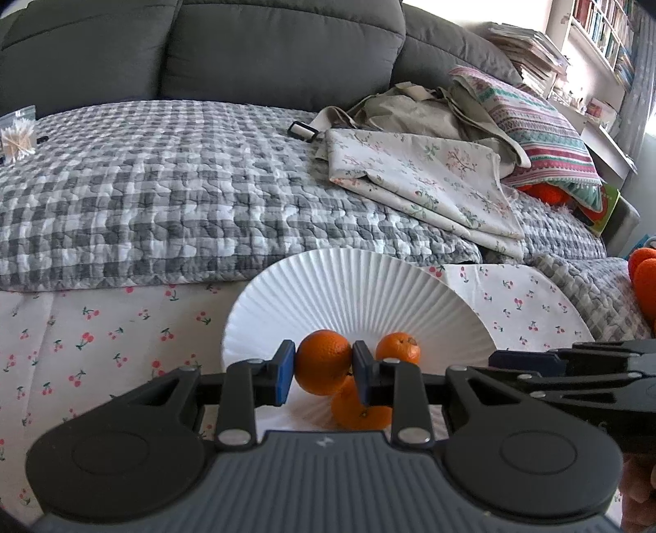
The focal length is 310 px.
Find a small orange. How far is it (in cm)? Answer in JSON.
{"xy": [322, 361], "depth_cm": 13.6}
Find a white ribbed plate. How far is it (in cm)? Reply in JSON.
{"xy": [363, 294], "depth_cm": 26.7}
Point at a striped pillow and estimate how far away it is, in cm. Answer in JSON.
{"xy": [561, 161], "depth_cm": 44.8}
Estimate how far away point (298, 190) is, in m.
0.316
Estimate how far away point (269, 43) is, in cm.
54.4
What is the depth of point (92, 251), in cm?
21.7
